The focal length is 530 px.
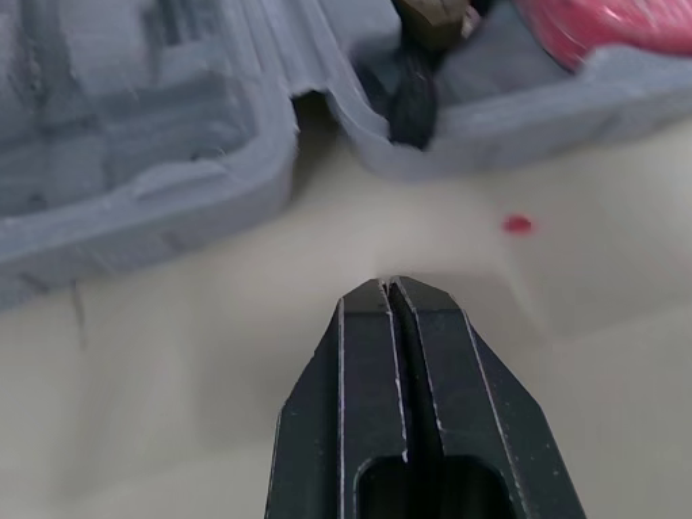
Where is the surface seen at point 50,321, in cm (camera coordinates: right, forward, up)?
(-5.7, 10.1, -1.2)

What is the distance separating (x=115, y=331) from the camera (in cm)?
10.0

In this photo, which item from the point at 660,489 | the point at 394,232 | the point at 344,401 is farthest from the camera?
the point at 394,232

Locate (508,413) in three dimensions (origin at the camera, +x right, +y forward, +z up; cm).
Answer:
(1.9, 6.3, -1.8)

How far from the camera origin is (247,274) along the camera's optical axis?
0.103 m

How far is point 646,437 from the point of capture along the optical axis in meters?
0.089

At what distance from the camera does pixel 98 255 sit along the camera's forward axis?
0.310ft

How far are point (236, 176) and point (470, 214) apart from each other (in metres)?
0.047

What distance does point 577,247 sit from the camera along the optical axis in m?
0.105

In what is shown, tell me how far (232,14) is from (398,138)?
0.049m

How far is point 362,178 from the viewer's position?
0.112 m

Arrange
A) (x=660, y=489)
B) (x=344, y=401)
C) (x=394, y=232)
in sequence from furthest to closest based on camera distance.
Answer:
(x=394, y=232)
(x=660, y=489)
(x=344, y=401)

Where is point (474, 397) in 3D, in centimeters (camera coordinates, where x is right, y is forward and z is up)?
(1.5, 6.4, -1.7)

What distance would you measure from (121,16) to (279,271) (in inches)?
2.69

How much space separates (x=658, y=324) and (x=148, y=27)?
0.400 ft

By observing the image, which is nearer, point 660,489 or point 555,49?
point 660,489

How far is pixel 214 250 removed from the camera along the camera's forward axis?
0.346 ft

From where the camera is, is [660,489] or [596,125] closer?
[660,489]

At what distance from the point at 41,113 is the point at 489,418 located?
110mm

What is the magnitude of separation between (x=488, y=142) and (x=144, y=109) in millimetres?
72

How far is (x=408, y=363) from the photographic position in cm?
7.4

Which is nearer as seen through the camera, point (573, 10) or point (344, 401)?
point (344, 401)

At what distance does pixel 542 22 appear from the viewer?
11.9 centimetres
